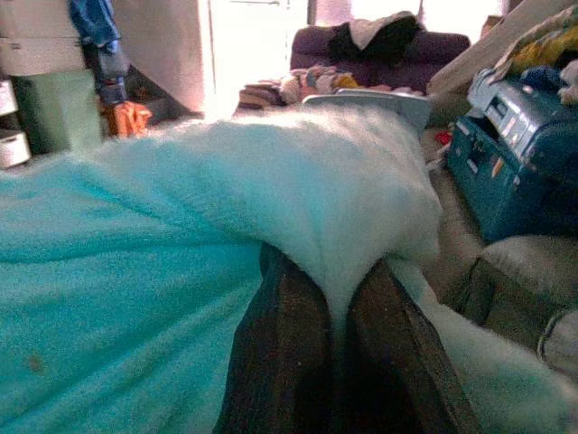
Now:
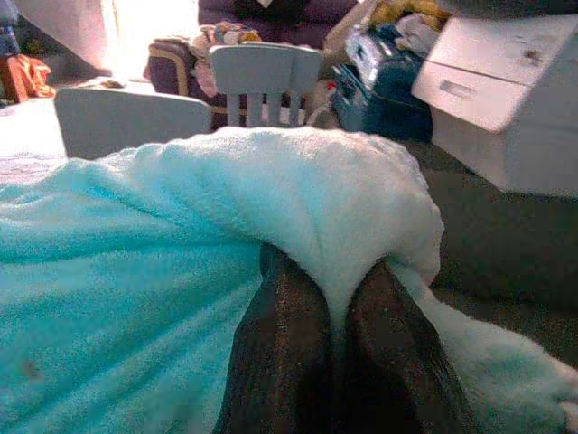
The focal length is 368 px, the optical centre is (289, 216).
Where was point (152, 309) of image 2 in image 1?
moved
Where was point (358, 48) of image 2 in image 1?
[494, 99]
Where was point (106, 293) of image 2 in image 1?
moved
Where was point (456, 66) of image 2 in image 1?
out of view
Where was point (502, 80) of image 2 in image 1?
out of view
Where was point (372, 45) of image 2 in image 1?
[520, 97]
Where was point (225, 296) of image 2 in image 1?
moved
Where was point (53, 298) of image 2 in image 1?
moved
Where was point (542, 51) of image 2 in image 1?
out of view
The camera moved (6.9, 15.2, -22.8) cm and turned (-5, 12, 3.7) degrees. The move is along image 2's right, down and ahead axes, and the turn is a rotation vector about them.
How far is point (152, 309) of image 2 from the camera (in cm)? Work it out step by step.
Match in image 1: it moved, so can't triangulate
Depth by eye ≈ 8.8 cm
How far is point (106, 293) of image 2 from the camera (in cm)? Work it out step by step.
Match in image 1: it moved, so can't triangulate
Depth by eye ≈ 8.6 cm
